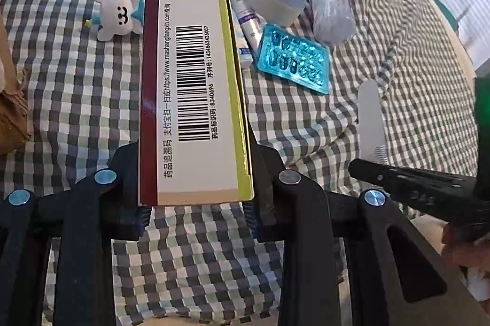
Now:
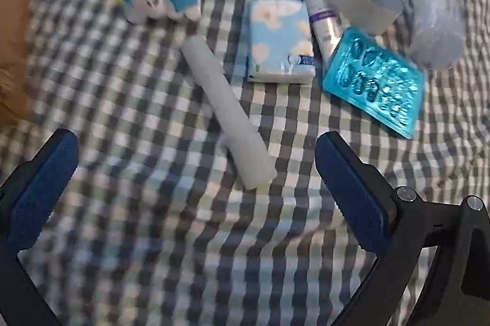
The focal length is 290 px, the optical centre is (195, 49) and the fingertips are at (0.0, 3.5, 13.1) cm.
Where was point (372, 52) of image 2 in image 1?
[287, 39]
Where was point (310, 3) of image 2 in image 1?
[237, 10]
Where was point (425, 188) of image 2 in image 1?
[348, 125]
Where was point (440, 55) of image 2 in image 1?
[337, 35]
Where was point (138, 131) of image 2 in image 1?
[136, 126]
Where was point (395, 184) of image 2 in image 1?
[327, 125]
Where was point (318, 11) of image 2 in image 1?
[243, 15]
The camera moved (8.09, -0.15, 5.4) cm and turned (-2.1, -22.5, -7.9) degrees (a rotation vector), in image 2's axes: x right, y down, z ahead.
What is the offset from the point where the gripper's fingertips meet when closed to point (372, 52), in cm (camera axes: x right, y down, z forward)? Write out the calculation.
Match in image 1: (287, 39)
Lens distortion: too large to triangulate
Depth ≈ 21.6 cm
Right of the camera ≈ 15.2 cm
Down from the camera ≈ 0.3 cm
From the fingertips = (right, down, depth) − fingertips = (15.2, 0.3, 21.6) − (0.0, 3.5, 13.1) = (15.2, -3.2, 8.5) cm
Between the fingers? no
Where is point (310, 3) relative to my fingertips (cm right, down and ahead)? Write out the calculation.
Match in image 1: (237, 10)
Lens distortion: too large to triangulate
Depth ≈ 24.0 cm
Right of the camera ≈ 10.1 cm
Down from the camera ≈ -4.0 cm
From the fingertips = (right, down, depth) − fingertips = (10.1, -4.0, 24.0) − (0.0, 3.5, 13.1) = (10.1, -7.5, 10.9) cm
Between the fingers? no
